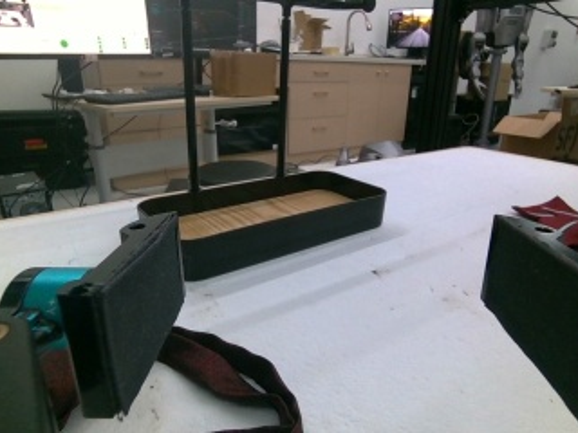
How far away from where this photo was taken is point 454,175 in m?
0.516

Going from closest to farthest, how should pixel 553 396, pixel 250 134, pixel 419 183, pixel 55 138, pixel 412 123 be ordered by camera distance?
pixel 553 396
pixel 419 183
pixel 55 138
pixel 250 134
pixel 412 123

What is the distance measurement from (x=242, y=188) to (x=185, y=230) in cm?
7.5

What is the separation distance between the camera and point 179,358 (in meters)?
0.185

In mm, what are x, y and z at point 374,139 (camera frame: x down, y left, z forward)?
(-698, -781, 3552)

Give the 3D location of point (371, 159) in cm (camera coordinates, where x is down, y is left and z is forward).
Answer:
(-37.3, -53.9, 256.2)

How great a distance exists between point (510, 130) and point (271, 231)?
7.227 feet

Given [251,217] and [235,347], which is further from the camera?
[251,217]

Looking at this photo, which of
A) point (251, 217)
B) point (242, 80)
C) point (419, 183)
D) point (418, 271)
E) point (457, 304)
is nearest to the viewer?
point (457, 304)

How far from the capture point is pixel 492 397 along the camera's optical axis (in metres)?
0.170

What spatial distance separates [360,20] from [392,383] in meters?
3.803

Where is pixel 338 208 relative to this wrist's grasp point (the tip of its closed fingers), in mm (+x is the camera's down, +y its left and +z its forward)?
(-14, -28, 199)

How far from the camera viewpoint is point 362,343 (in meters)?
0.204

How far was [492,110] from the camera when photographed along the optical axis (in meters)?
3.432

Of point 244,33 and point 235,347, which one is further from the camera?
point 244,33

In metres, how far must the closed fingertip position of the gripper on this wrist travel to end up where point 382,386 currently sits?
0.099

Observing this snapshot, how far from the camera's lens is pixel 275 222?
279mm

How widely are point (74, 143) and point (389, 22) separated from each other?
9.328 feet

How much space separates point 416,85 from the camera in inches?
141.03

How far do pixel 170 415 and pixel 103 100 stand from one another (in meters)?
1.392

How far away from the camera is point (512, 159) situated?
2.002 ft

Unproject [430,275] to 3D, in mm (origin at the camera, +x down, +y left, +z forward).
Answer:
(41, -99, 272)

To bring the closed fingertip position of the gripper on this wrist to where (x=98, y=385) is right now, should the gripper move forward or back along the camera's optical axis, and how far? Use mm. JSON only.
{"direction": "back", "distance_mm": 49}

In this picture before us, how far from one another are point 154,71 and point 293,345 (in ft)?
8.145

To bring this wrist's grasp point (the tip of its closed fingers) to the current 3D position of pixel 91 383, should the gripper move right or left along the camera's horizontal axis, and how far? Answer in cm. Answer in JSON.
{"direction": "left", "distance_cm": 4.3}

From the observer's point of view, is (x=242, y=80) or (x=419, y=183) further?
(x=242, y=80)

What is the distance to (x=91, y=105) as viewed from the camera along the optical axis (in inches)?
52.14
